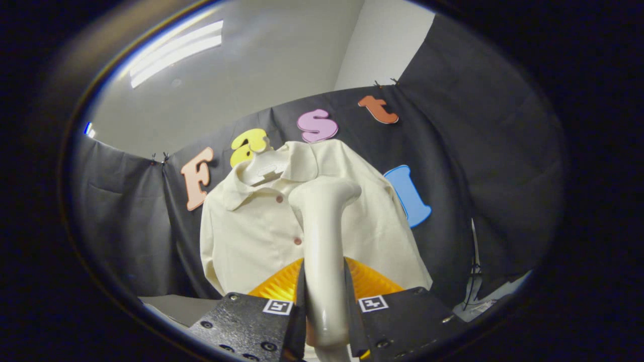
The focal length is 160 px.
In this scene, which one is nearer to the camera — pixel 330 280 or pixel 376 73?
pixel 330 280

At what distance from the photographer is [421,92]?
2.604ft

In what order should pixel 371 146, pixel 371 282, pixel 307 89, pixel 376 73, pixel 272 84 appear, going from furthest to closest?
pixel 307 89
pixel 272 84
pixel 376 73
pixel 371 146
pixel 371 282

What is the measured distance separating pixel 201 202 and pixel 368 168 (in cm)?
76.1

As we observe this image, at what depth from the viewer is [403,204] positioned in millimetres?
633

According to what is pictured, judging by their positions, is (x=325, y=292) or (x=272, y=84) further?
(x=272, y=84)

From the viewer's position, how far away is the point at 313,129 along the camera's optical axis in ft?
2.57

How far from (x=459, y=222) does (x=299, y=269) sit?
0.79 metres

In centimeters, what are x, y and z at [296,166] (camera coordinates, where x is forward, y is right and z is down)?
(33.8, -6.2, -5.0)

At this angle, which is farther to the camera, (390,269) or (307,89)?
(307,89)

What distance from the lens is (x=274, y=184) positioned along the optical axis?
319 mm

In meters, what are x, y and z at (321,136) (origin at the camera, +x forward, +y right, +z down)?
(0.769, -0.022, -0.289)

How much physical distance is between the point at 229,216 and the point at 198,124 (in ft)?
5.79

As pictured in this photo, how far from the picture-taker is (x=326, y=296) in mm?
90

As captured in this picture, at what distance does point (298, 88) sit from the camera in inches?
77.74

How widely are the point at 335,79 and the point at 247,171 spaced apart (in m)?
2.62

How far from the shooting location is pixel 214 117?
1413mm

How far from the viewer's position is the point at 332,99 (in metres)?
0.90

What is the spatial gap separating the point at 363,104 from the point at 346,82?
57.42 inches

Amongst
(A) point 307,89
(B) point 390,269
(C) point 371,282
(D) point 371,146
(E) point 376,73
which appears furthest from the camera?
(A) point 307,89

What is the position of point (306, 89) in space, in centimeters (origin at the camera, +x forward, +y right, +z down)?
(208.3, -30.6, -171.0)

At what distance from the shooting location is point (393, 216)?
29.0 cm

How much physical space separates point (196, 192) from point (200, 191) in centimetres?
3.2
